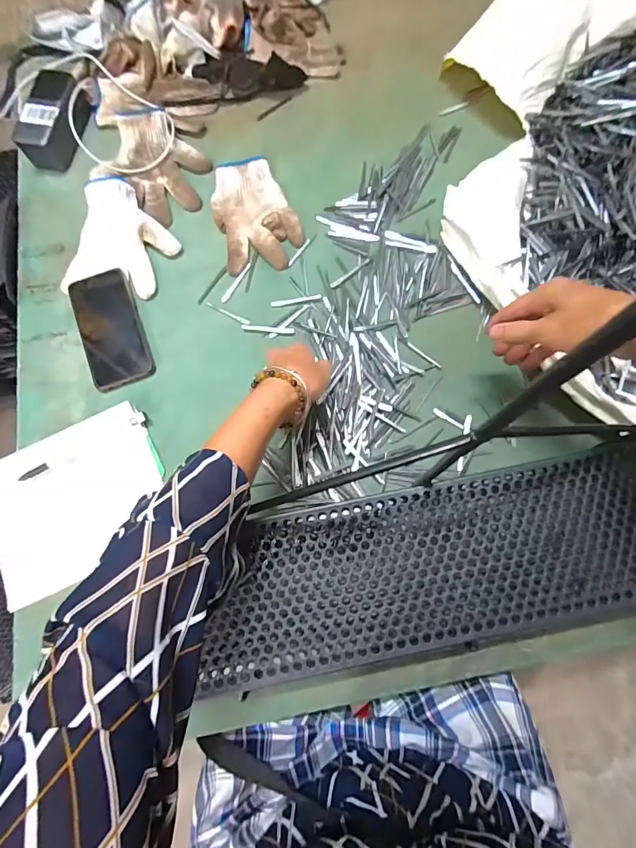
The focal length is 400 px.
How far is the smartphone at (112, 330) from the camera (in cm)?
51.9
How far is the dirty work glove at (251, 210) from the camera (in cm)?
56.0
